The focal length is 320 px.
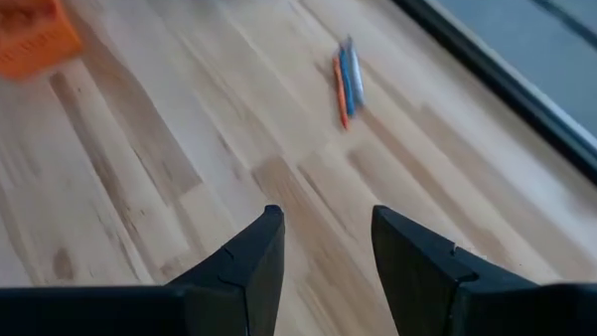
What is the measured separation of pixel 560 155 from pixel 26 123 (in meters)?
0.590

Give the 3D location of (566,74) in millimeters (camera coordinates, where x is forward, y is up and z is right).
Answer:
(1361, 408, 1165)

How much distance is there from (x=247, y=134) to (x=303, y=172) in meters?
0.075

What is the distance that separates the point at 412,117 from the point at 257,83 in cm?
18.1

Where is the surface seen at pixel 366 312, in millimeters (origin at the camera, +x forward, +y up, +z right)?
(290, -131, 61)

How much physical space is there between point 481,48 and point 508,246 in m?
0.224

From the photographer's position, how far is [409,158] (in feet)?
1.109

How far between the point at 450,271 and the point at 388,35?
0.386m

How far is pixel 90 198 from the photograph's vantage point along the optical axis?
1.093ft

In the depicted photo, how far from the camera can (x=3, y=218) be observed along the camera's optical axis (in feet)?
1.077

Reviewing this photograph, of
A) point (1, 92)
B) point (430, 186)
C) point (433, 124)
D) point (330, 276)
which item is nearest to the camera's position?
point (330, 276)

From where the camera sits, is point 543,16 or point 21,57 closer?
point 21,57

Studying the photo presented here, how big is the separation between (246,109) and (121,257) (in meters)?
0.197

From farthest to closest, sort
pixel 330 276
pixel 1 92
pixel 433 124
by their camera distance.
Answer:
pixel 1 92 → pixel 433 124 → pixel 330 276

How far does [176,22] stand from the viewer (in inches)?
16.06

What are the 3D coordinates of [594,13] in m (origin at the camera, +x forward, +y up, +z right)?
(1.468, 0.725, 1.387)

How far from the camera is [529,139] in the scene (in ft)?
1.119

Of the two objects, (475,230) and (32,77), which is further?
(32,77)

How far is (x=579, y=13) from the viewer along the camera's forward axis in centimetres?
147.1

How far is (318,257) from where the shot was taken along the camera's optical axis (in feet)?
1.009

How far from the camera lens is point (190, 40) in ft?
1.305

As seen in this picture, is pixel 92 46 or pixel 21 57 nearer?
pixel 21 57

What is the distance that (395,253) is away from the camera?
0.085 m
